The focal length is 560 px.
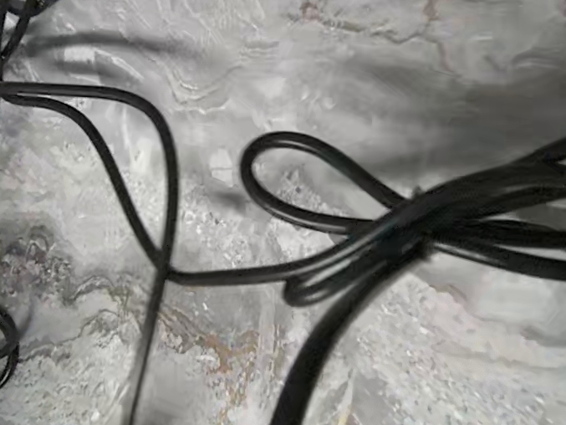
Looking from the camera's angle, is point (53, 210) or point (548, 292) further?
point (53, 210)

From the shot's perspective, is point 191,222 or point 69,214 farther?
point 69,214

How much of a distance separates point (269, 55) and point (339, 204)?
67mm

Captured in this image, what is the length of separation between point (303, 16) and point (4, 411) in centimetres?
24.6

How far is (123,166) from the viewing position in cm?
26.9

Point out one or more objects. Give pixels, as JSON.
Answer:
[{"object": "black cord", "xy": [357, 252]}]

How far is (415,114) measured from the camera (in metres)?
0.202

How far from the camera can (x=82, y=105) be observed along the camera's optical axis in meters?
0.286

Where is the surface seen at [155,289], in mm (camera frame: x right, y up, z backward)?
(-59, -32, -255)

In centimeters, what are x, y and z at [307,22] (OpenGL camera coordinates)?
(0.9, 7.3, -22.6)

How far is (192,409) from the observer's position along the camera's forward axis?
0.241 metres

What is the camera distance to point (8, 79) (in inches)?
12.50

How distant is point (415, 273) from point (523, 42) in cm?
8.1

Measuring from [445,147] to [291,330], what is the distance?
8.7cm

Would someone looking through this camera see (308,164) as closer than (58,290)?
Yes

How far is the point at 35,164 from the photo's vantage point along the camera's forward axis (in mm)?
302

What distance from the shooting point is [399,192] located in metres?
0.203

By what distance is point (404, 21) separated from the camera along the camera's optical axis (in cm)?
20.6
